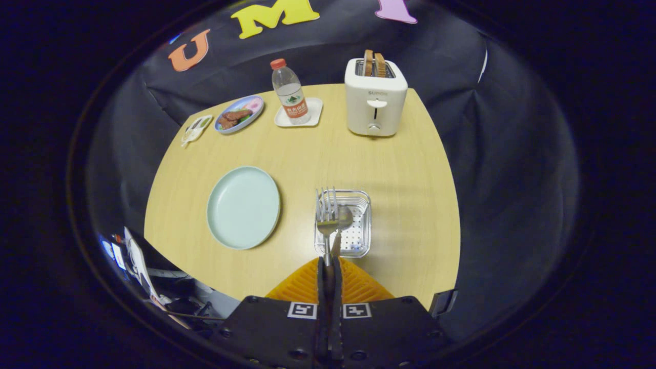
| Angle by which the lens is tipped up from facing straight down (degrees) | 24 degrees |
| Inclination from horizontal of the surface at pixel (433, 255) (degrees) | 0 degrees |
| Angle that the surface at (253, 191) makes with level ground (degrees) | 3 degrees |
